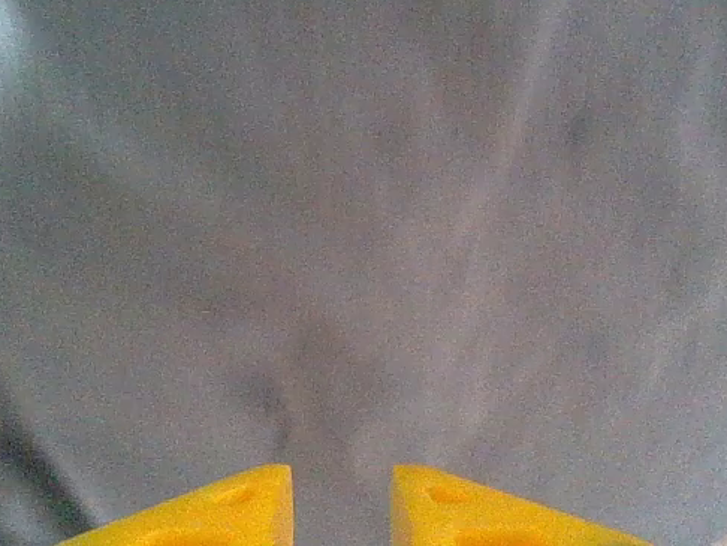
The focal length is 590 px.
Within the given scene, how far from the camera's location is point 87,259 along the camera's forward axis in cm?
12.9

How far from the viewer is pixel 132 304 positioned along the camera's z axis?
0.461 feet

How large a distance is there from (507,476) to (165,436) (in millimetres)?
165

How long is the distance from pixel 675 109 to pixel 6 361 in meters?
0.194

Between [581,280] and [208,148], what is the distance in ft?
0.452

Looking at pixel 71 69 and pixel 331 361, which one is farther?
pixel 331 361

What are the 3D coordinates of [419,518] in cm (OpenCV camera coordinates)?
(0.7, 3.0, 7.2)

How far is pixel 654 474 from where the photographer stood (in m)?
0.344

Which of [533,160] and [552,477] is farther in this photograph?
[552,477]

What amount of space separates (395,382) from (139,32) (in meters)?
0.132

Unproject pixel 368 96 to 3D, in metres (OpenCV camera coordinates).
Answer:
(0.001, -0.040, 0.134)

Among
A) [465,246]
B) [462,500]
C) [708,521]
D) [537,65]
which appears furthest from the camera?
[708,521]

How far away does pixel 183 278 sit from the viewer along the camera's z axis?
0.142 m

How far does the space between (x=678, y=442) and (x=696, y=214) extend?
17.3cm

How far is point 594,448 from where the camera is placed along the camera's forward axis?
290 mm

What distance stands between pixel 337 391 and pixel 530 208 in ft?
0.269

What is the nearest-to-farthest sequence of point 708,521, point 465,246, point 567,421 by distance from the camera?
point 465,246 < point 567,421 < point 708,521

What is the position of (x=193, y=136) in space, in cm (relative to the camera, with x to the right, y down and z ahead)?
(-3.6, -2.9, 12.3)

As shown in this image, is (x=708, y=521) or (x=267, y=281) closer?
(x=267, y=281)

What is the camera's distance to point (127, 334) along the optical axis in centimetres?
14.5

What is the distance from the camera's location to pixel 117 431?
6.38 inches

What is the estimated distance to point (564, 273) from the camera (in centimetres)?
19.9

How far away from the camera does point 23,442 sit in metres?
0.151
